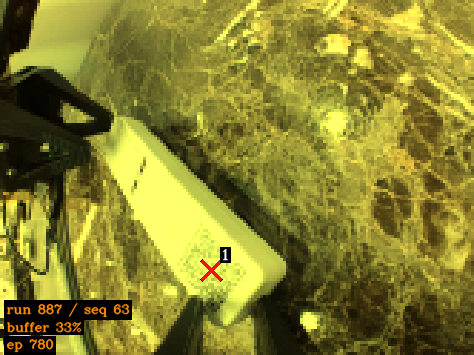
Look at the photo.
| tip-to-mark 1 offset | 0.8 cm to the left, 1.5 cm up and 0.7 cm forward |
